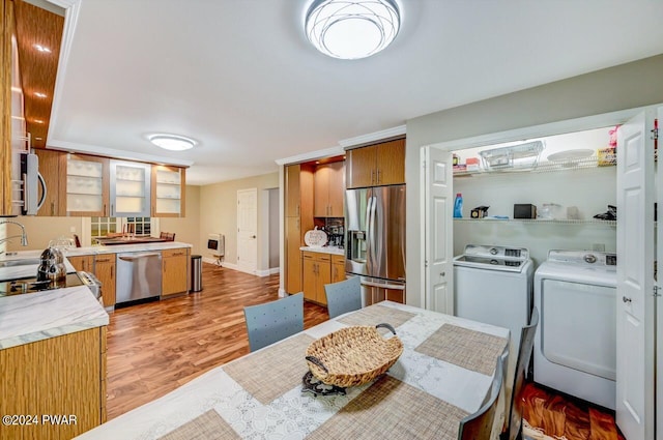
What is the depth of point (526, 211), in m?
2.893
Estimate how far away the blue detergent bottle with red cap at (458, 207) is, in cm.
337.5
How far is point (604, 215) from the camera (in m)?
2.500
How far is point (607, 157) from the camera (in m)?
2.475
